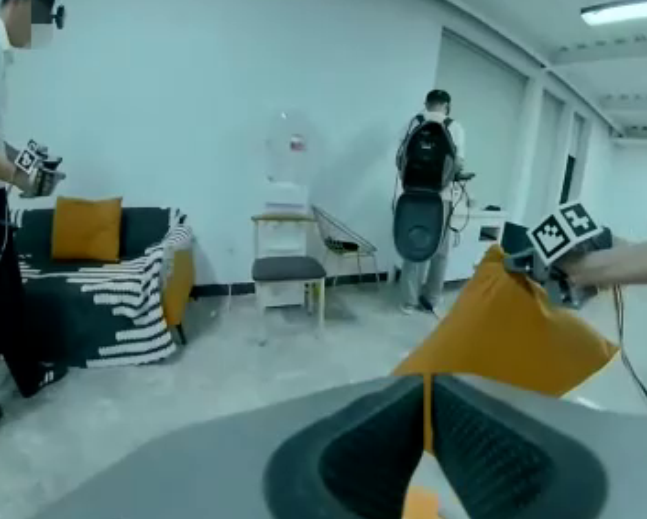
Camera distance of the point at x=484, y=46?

199.2 centimeters

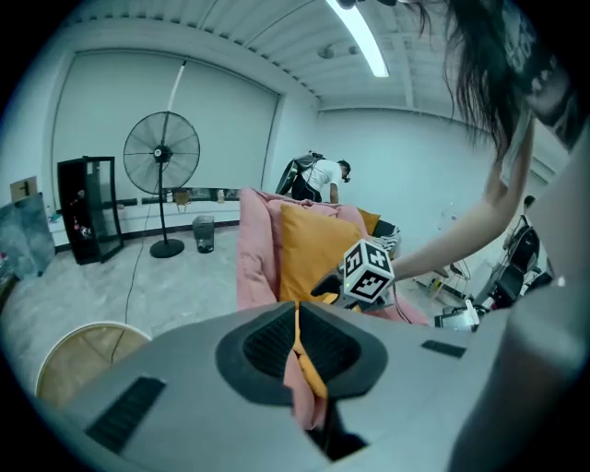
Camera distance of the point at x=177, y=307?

76.6 centimeters

